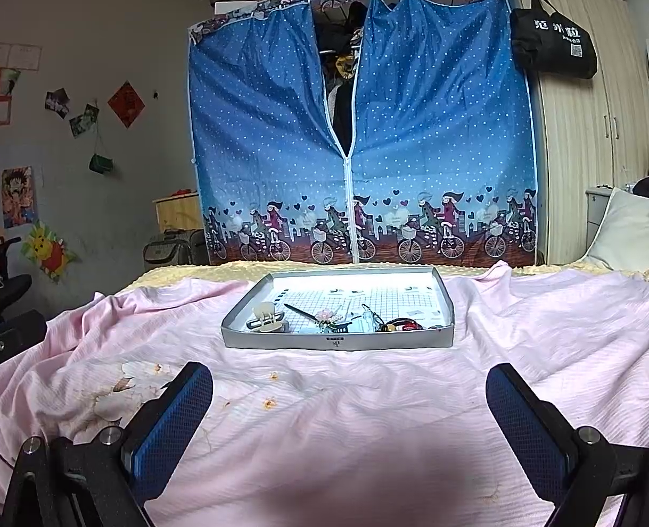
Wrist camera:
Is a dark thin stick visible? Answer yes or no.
yes
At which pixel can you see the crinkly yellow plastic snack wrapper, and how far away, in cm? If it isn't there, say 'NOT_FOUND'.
NOT_FOUND
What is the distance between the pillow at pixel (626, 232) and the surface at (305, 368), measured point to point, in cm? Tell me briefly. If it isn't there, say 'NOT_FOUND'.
Around 93 cm.
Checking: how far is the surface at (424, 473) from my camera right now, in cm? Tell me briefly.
Looks like 21 cm.
